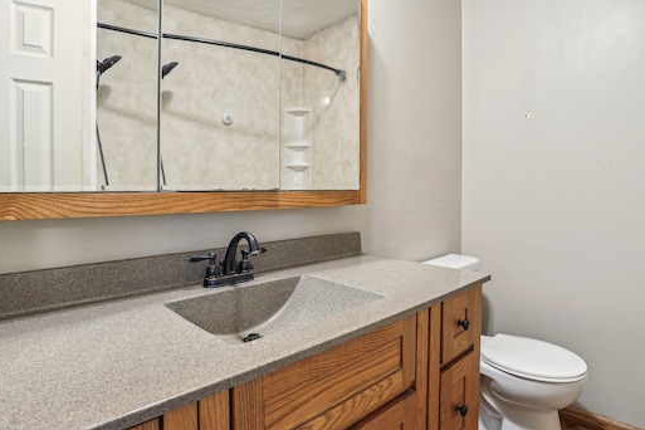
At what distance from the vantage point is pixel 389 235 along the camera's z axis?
1.78m

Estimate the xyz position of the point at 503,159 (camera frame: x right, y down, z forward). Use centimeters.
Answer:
(100, -31, 201)

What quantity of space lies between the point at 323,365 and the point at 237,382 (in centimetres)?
20

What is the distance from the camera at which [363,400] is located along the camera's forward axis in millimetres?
854

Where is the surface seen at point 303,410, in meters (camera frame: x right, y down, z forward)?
(-0.03, 0.37, 0.73)

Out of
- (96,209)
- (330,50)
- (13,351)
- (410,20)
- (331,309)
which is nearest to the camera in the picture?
(13,351)

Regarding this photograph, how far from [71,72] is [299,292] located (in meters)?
0.84

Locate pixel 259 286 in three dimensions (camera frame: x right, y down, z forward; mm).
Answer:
(-182, 207, 1140)

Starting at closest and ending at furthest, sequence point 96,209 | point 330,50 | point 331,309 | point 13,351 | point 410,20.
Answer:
point 13,351 < point 96,209 < point 331,309 < point 330,50 < point 410,20

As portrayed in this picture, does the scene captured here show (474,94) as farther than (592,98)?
Yes

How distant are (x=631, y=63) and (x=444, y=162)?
3.06 feet

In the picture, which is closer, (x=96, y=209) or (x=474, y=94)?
(x=96, y=209)

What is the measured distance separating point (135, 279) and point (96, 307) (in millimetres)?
112

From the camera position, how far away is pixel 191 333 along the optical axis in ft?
2.53

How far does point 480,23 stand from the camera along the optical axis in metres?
2.05

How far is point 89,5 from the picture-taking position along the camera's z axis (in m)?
0.91

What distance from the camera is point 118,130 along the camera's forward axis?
98 cm

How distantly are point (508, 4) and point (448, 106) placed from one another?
2.03ft

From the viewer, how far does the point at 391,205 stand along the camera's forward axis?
1778 mm

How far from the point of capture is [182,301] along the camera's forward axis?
1.00 m

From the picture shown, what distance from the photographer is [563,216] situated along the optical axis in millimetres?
1809

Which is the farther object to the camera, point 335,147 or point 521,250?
point 521,250

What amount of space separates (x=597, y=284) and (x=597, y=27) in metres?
1.21
